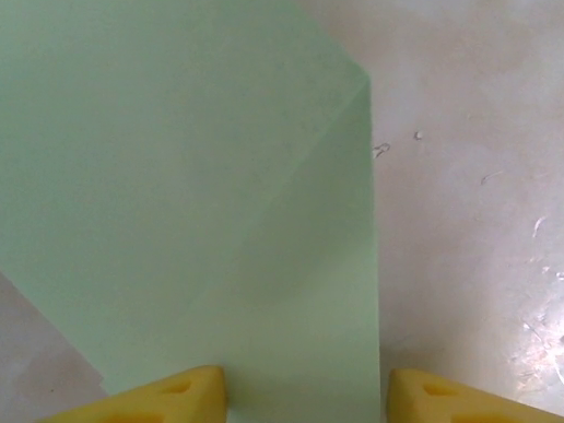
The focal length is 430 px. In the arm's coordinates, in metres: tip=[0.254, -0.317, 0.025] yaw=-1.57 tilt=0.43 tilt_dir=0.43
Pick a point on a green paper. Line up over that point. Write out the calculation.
Green paper: pixel (165, 127)
Where the gripper would land: (313, 373)
Error right in the image ≈ -0.038 m
Error up in the image ≈ 0.059 m
Image right, in the arm's axes = (cos(yaw), sin(yaw)) = (cos(-1.57), sin(-1.57)) = (0.001, -1.000)
Image up, in the arm's axes = (-sin(yaw), cos(yaw)) = (1.000, 0.001)
Move = error right × image right + error up × image up = -0.038 × (0.001, -1.000) + 0.059 × (1.000, 0.001) = (0.059, 0.038) m
Target = tip + move = (0.254, -0.317) + (0.059, 0.038) = (0.313, -0.279) m
Length of the move = √(0.059² + 0.038²) = 0.070 m
Already lined up (within 0.02 m)? 0.070 ≥ 0.02, so no
